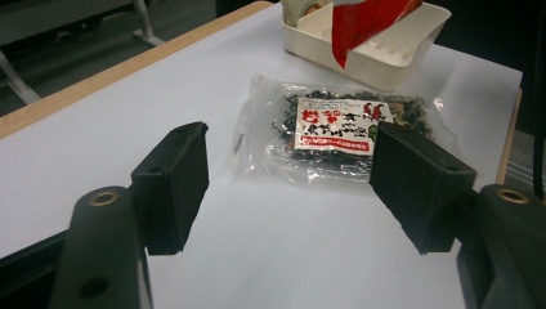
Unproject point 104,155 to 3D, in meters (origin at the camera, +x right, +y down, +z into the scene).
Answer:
(-0.197, 0.000, 0.327)

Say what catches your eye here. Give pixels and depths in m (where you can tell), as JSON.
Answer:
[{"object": "clear seaweed packet", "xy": [334, 131]}, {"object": "white tray", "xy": [380, 49], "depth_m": 0.509}]

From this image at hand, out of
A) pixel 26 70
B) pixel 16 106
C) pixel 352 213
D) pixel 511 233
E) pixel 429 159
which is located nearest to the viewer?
pixel 511 233

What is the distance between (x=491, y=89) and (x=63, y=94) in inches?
26.35

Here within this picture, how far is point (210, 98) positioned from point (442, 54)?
437 mm

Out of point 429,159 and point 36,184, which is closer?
point 429,159

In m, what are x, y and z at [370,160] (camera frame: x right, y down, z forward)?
(0.108, 0.006, 0.311)

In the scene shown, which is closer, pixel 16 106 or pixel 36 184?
pixel 36 184

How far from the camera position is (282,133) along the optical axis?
1.112 ft

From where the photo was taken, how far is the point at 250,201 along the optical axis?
293mm

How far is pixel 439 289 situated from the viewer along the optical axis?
0.24 meters

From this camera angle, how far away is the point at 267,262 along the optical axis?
252mm

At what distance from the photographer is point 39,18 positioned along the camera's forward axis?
4.505ft

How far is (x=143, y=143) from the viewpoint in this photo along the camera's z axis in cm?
34.1

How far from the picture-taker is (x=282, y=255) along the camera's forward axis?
10.07 inches

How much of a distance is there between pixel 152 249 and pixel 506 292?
8.3 centimetres

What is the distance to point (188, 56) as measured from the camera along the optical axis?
18.99 inches

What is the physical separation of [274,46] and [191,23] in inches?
71.34
